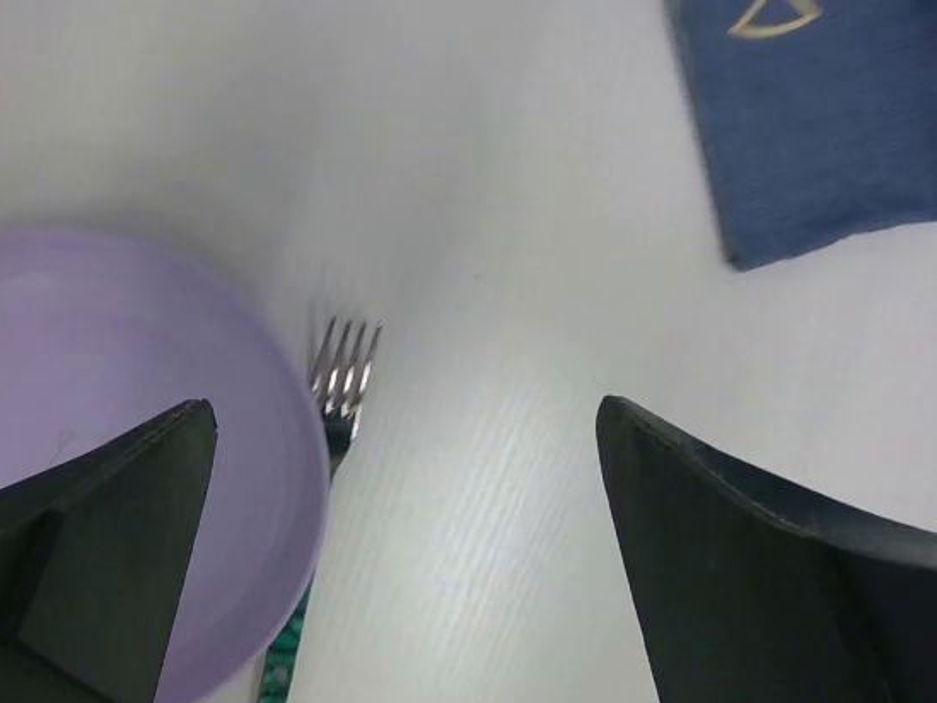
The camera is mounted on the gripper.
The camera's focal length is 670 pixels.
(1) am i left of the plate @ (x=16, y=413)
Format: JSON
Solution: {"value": false}
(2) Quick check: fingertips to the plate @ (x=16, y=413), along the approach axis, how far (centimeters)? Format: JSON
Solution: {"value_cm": 6.2}
